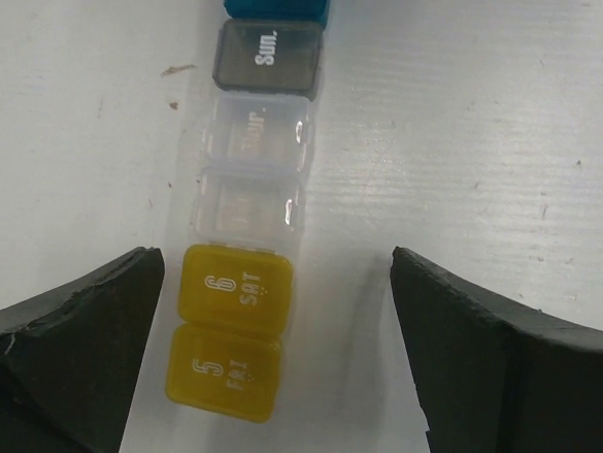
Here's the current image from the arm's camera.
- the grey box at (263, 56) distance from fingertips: 3 inches
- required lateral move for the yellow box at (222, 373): left
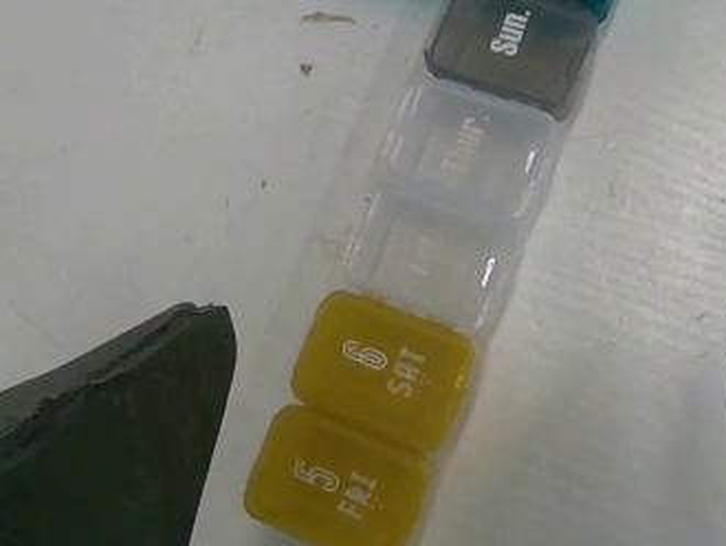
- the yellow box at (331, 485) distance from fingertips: 3 inches
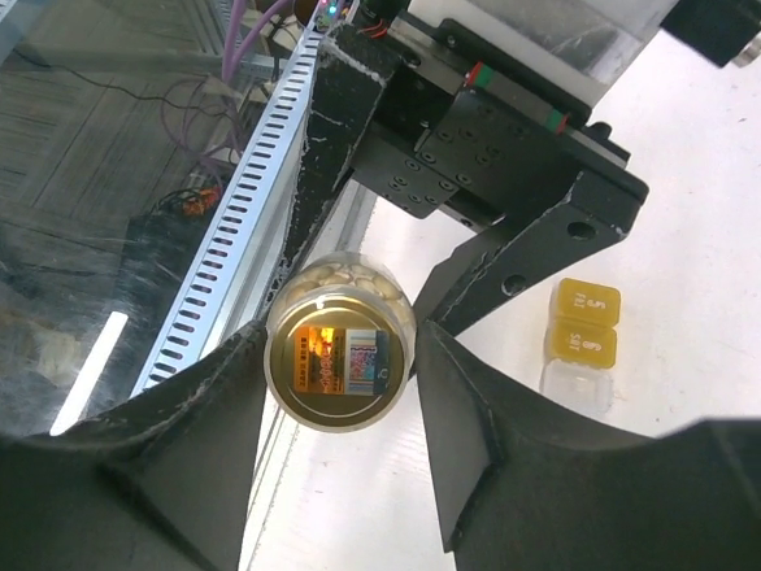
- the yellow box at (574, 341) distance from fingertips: 9 inches
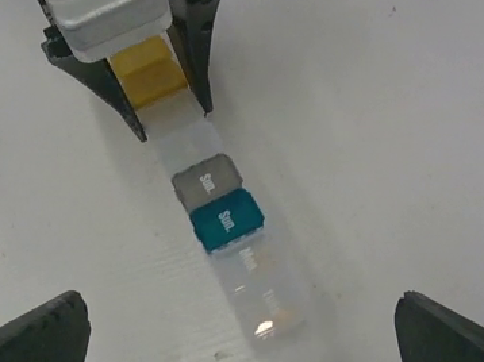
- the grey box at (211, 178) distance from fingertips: 7 inches
